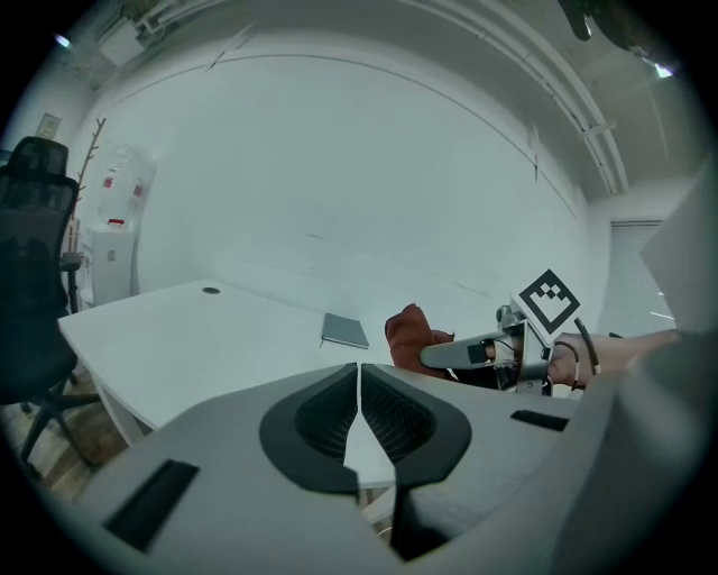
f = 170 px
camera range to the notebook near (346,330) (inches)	23.9
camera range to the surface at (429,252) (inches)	30.2
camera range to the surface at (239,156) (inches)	23.3
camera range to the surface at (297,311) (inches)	26.2
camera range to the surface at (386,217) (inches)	28.3
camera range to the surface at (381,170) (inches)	27.0
